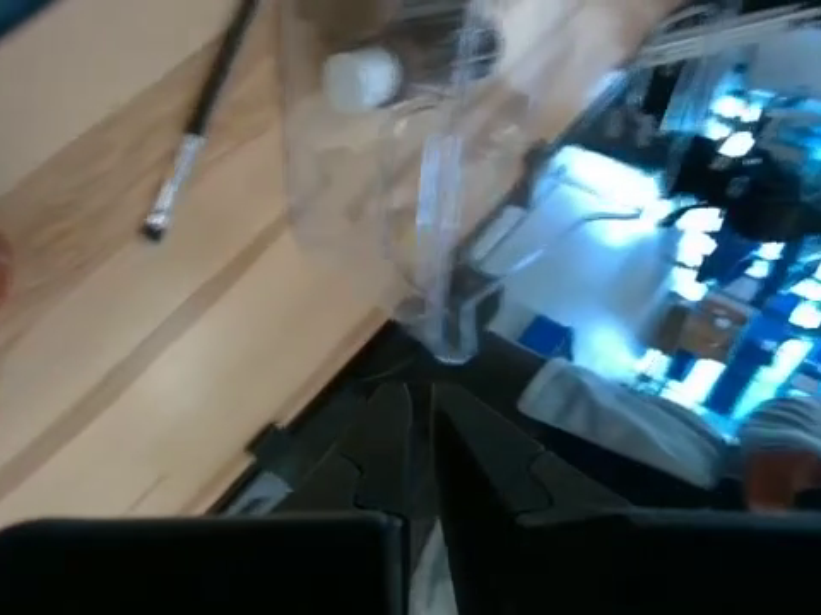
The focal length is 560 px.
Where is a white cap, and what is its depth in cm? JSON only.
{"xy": [363, 74], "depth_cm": 23.8}
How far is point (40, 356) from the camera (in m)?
0.224
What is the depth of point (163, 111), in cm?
21.3
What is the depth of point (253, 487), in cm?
37.8
